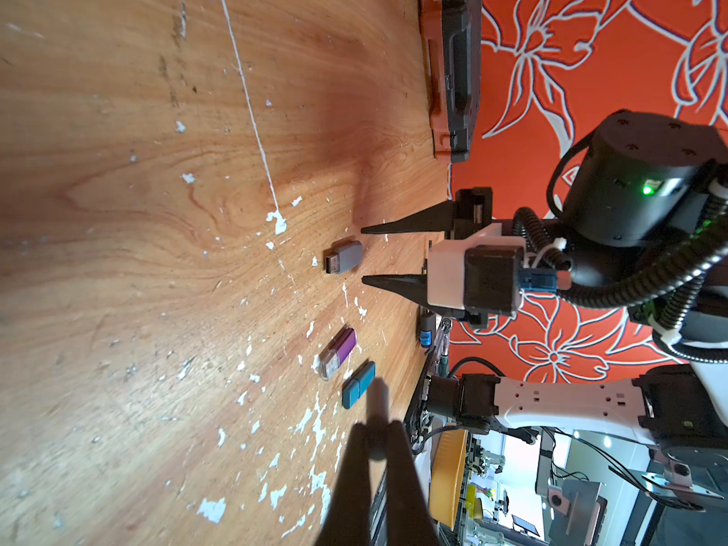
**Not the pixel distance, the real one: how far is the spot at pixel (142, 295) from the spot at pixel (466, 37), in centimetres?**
Approximately 45.6 centimetres

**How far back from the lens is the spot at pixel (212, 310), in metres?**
Approximately 0.142 metres

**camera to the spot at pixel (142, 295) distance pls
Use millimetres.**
Approximately 115 millimetres

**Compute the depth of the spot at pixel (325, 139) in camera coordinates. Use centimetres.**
Approximately 21.0 centimetres

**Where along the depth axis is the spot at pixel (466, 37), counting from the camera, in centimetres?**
Approximately 38.6 centimetres

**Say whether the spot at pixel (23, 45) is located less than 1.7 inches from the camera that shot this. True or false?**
False

